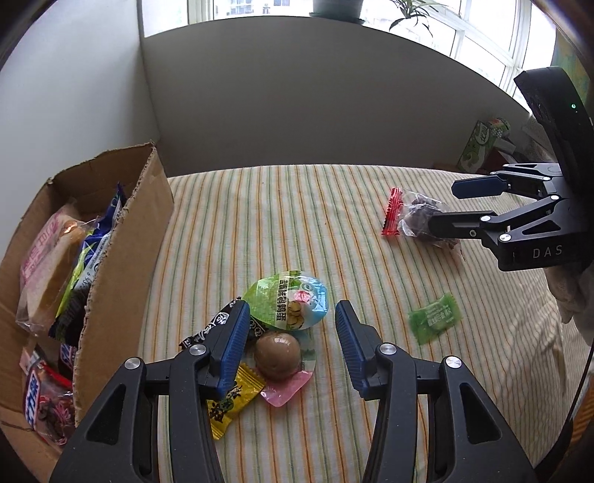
Which is at a greater distance from the camera, the point at (x=375, y=251) or the point at (x=389, y=117)?
the point at (x=389, y=117)
How far off is the point at (x=424, y=410) from whoever took this picture?
9.9cm
Measured from the camera, is the point at (x=452, y=164) farther than the point at (x=157, y=300)? Answer yes or no.
yes
how about the point at (x=460, y=252), is it farther than 30cm from the camera
Answer yes or no.
no
Checking: how far is the point at (x=290, y=161) from my camera right now?
68.4cm
Estimate how far the point at (x=460, y=252) lies from the point at (x=452, y=164) in the physical scene.
85.9cm
